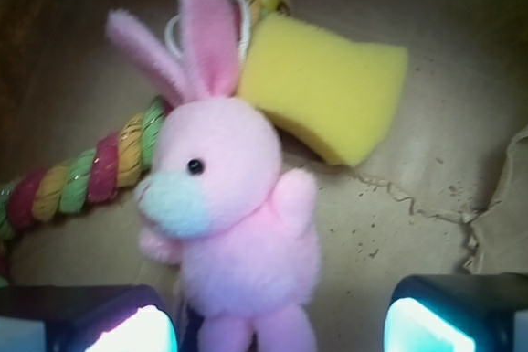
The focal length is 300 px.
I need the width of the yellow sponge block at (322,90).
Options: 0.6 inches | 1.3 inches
1.3 inches

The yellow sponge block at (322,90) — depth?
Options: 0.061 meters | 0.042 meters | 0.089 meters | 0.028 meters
0.089 meters

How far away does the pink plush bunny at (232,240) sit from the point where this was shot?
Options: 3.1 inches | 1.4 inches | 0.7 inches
3.1 inches

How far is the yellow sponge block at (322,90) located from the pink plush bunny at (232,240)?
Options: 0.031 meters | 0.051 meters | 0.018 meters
0.051 meters

